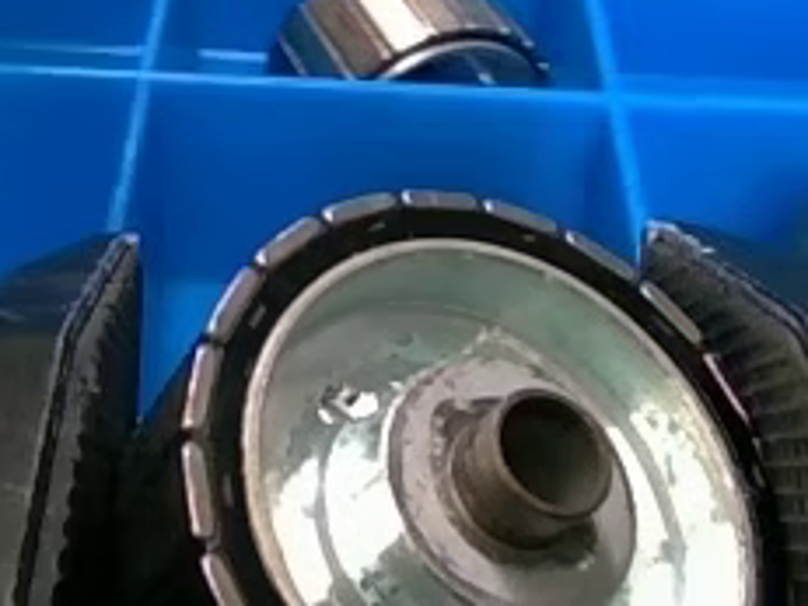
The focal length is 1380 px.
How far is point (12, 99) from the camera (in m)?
0.165
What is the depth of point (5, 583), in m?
0.063
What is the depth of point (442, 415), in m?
0.076
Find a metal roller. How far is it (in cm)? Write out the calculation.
Pixel: (463, 600)
Endpoints: (133, 603), (761, 482)
Size in the image = sqrt((761 - 133)^2 + (603 - 482)^2) = 640 px
Real size: about 3.6 cm
Depth = focal length * real size / size in the image = 1380 * 3.6 / 640 = 7.8 cm
